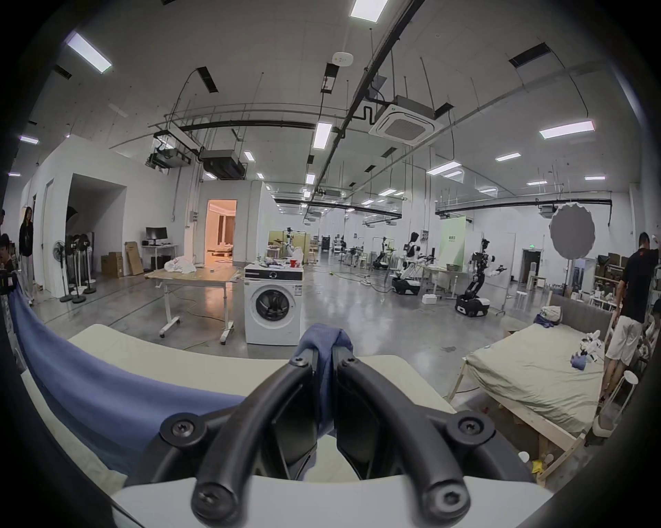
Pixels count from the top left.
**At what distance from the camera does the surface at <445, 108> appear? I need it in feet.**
11.7 ft

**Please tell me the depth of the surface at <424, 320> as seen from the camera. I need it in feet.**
9.6 ft

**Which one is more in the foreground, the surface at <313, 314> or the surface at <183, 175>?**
The surface at <313, 314>

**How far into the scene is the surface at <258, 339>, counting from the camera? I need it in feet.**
6.1 ft

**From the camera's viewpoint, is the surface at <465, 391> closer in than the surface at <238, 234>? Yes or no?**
Yes

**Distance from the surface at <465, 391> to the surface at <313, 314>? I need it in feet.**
7.5 ft

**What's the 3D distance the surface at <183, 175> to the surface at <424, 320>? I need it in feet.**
25.2 ft

